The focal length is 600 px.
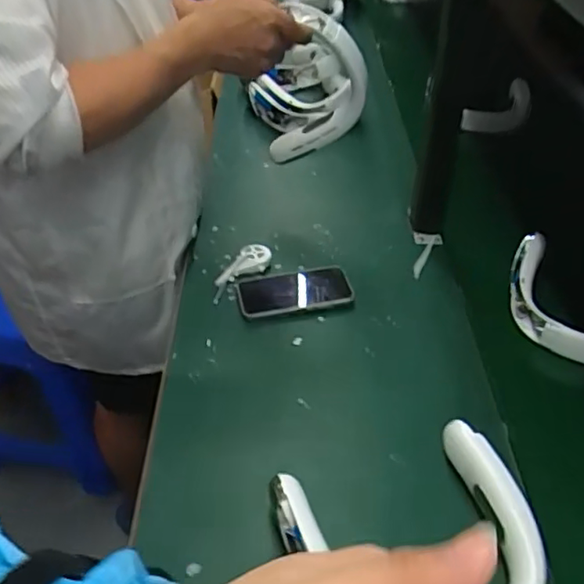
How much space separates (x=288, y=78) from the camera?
1275 mm

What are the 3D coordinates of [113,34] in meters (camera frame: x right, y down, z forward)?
(-0.204, -0.294, 0.678)

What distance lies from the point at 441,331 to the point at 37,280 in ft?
1.83

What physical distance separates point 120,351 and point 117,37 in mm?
447

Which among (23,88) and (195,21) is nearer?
(23,88)

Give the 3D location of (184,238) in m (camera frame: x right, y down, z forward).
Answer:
(-0.162, -0.081, 0.897)

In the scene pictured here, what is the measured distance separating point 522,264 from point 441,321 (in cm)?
13.8

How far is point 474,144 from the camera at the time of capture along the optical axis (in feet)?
3.58

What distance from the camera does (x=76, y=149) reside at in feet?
2.14

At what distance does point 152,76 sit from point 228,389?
369mm

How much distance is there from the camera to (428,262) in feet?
2.88

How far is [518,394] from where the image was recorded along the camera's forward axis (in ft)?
2.50

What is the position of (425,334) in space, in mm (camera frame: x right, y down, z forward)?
(173, 55, 774)

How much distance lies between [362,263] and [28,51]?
1.664 ft

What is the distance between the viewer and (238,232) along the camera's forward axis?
0.93 meters

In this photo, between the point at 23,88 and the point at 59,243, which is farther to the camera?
the point at 59,243

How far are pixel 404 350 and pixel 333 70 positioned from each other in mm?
756

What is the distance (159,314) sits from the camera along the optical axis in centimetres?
87.6

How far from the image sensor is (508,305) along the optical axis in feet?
2.61

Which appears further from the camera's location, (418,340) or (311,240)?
(311,240)

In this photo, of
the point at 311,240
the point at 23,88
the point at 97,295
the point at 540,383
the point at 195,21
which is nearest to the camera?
the point at 23,88

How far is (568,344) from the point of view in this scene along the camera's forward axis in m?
0.73

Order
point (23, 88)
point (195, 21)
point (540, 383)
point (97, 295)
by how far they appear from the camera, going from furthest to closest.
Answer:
point (97, 295)
point (540, 383)
point (195, 21)
point (23, 88)
